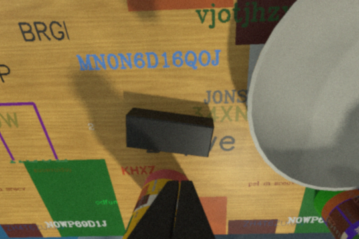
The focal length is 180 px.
The bowl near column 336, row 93: nearer than 110 millimetres to the end effector's fingertips? Answer: no
how far in front of the tool tip is the block, along the approach
I need it in mm. A rough figure will do. Spell it out. Answer: seventy-two millimetres
quick check: the block left or right of the tool tip Answer: left
